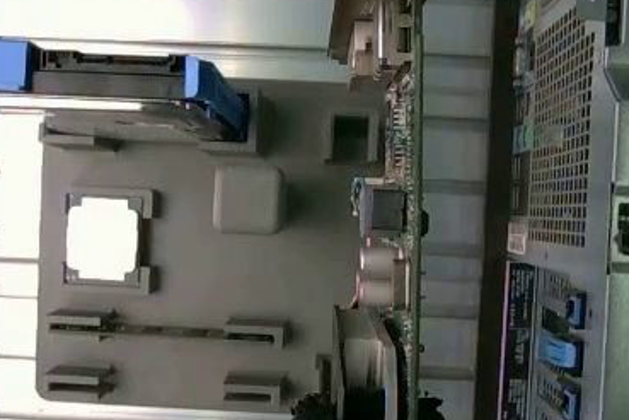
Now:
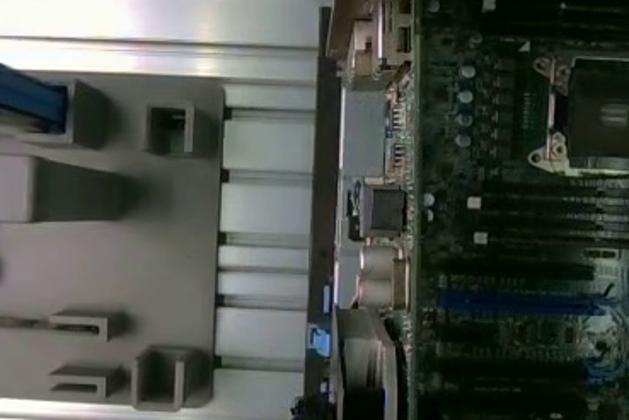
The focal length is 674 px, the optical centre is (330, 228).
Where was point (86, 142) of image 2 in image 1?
[260, 150]
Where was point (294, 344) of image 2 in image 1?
[458, 352]
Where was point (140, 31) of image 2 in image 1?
[305, 38]
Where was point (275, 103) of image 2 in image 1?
[441, 111]
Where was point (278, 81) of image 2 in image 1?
[445, 89]
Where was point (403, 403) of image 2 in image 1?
on the gripper
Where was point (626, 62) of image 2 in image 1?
out of view
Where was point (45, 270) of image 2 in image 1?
[209, 278]
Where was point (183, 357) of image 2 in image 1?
hidden
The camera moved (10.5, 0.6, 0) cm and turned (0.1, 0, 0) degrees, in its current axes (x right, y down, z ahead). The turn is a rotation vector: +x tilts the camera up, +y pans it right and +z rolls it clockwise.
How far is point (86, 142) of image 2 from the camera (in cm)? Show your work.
In image 1: (260, 150)
Lens distortion: small
Corrected for the turn = (260, 150) rotated by (-0.1, 0, 0) degrees = (260, 151)
Shift in x = 260 − 86 = 174 px
Pixels from centre = 260 − 330 = -70 px
Depth = (focal length × move right − pixels from centre × move ahead) / shift = (674 × 10.5 − (-70) × 0) / 174 = (7077 − 0) / 174 = 7077 / 174 = 40.7 cm
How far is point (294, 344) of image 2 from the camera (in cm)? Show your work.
In image 1: (458, 352)
Lens distortion: small
Corrected for the turn = (458, 352) rotated by (-0.1, 0, 0) degrees = (458, 353)
Shift in x = 458 − 294 = 164 px
Pixels from centre = 458 − 330 = 128 px
Depth = (focal length × move right − pixels from centre × move ahead) / shift = (674 × 10.5 − 128 × 0) / 164 = (7077 − 0) / 164 = 7077 / 164 = 43.2 cm
